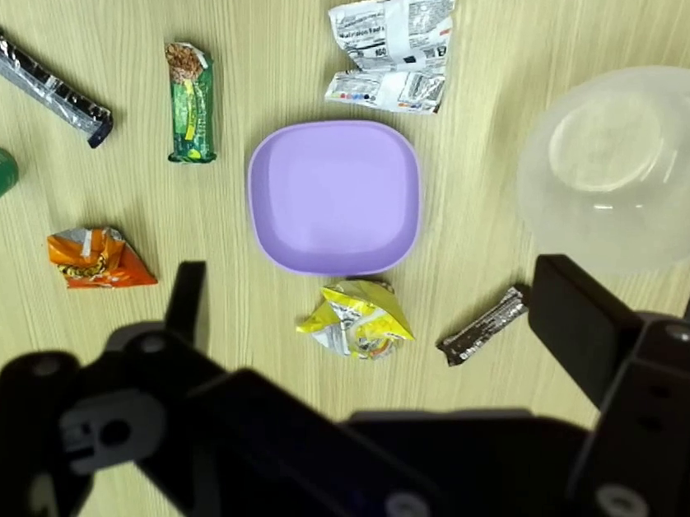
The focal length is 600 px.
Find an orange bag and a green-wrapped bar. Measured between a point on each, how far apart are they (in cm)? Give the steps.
Orange bag: at (100, 258), depth: about 69.9 cm
Green-wrapped bar: at (192, 109), depth: about 62.9 cm
Difference in the image plane: about 19.7 cm
Depth difference = 69.9 - 62.9 = 7.0 cm
Distance = sqrt(difference in the image plane^2 + depth difference^2) = sqrt(19.7^2 + 7.0^2) = 20.9 cm
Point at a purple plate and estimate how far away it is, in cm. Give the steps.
Pixel: (333, 263)
Edge pixels: (247, 201), (420, 195)
Size in pixels = sqrt((420 - 247)^2 + (201 - 195)^2) = 173 px
Real size: about 18.8 cm
Depth = focal length * real size / size in pixels = 600 * 18.8 / 173 = 65.2 cm
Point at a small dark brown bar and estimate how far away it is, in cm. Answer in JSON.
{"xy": [484, 324], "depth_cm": 70.7}
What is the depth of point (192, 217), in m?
0.714
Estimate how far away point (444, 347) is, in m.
0.736
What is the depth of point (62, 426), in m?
0.100
